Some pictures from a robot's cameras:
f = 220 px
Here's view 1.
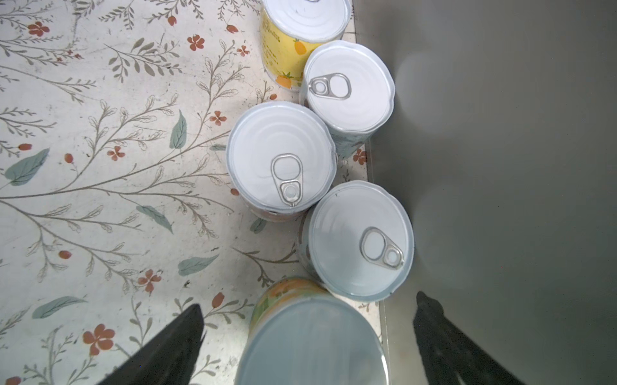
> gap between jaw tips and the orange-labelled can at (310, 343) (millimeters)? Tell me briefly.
21 mm.
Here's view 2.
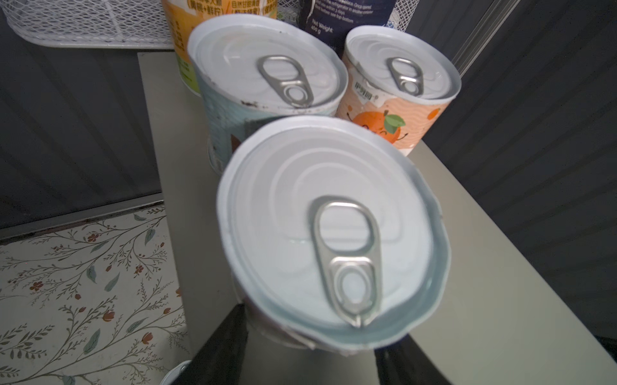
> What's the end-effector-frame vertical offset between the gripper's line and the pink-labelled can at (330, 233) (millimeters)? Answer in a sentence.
Offset is 48 mm up.
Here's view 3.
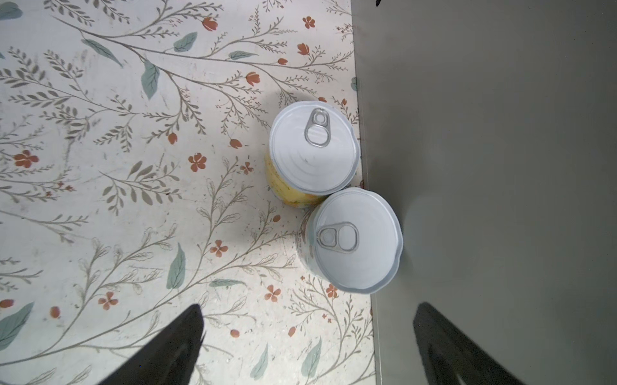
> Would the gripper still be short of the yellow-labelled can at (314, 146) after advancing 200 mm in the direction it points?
No
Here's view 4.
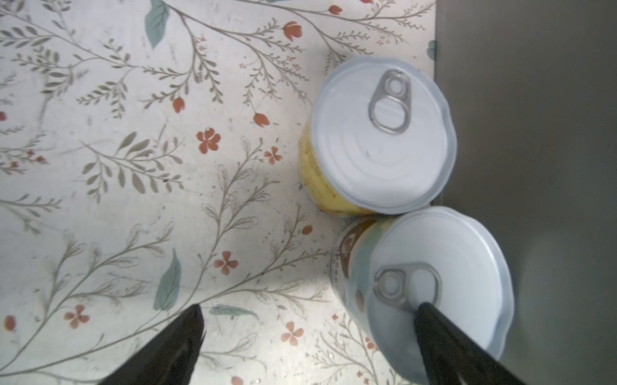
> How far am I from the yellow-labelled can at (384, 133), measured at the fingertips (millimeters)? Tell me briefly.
Estimated at 88 mm.
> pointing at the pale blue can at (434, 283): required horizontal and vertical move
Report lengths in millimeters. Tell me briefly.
Just 59 mm right and 7 mm up.
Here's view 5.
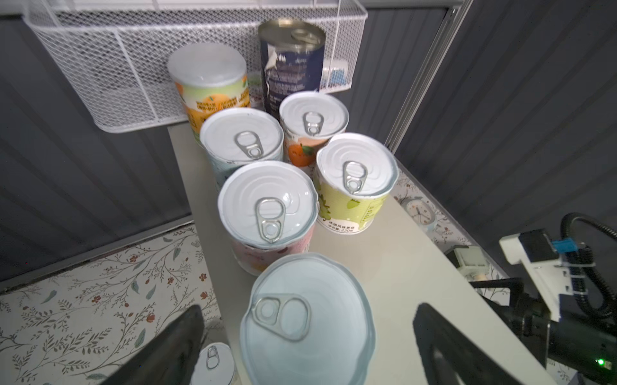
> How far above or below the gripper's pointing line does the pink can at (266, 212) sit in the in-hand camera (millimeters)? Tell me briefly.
4 mm up relative to the gripper axis.
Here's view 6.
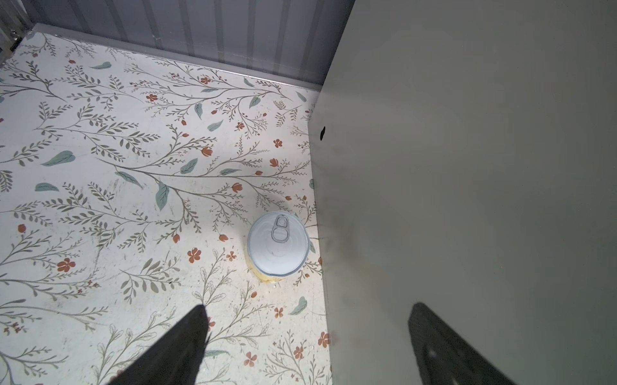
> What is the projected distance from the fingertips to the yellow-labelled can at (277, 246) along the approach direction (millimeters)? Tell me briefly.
140 mm forward.
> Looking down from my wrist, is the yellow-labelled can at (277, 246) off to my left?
Yes
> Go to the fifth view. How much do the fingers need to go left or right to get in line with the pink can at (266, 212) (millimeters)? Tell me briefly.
Should be 29 mm left.
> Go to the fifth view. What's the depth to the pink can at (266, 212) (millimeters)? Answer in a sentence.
The depth is 159 mm.
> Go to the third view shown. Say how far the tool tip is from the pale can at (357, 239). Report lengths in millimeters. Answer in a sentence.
I'd put it at 83 mm.
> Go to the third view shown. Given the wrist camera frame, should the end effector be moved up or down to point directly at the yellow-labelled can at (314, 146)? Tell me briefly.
In the picture, up.
